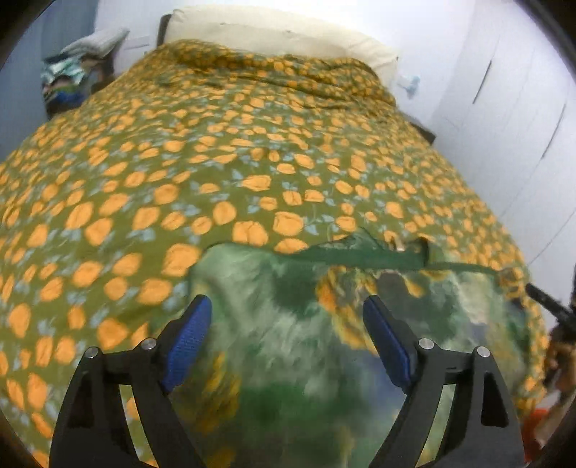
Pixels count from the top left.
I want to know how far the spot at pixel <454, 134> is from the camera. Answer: Around 134.9 cm.
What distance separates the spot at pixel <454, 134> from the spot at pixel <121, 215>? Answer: Around 219.0 cm.
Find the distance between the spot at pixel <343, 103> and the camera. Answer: Around 90.1 cm.
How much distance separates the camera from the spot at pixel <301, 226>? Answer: Around 32.7 cm.
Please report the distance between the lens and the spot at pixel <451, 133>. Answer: Around 137.3 cm.
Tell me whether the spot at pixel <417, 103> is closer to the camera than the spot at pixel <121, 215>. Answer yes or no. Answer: No.
